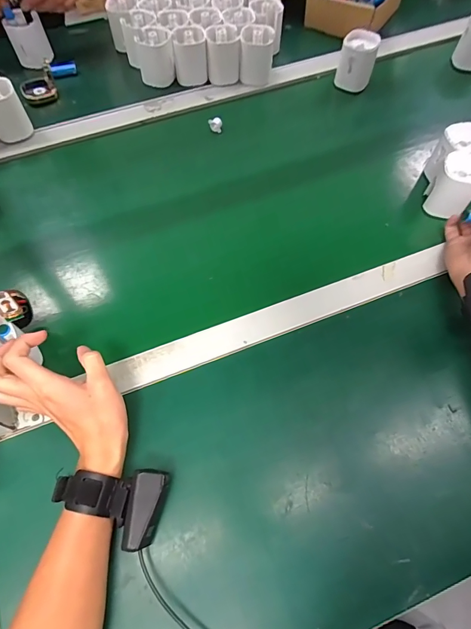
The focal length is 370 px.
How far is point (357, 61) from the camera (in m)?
0.597
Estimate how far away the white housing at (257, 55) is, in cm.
62.6
